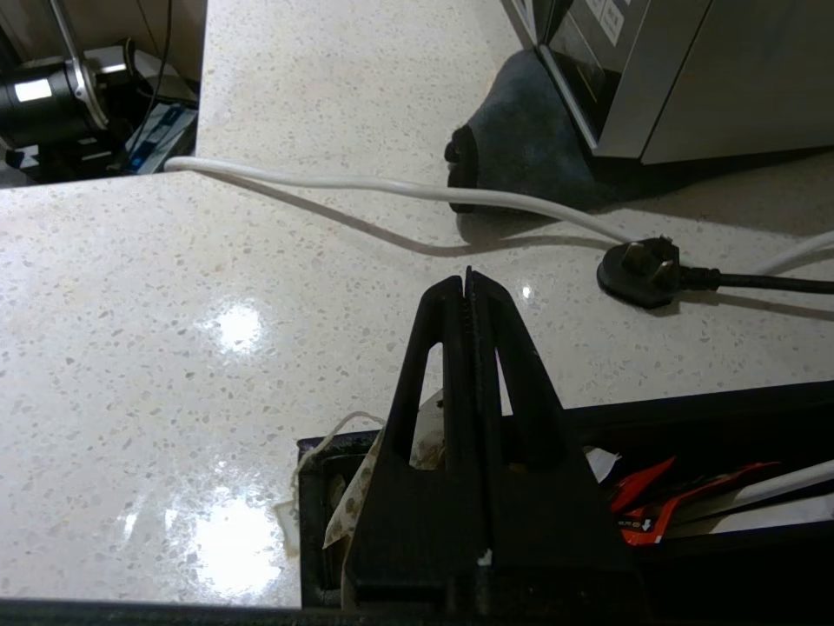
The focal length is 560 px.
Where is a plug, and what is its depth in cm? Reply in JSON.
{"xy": [638, 268], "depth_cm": 28.4}
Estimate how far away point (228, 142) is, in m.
0.356
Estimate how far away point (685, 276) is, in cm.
28.9
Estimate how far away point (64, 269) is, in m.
0.299
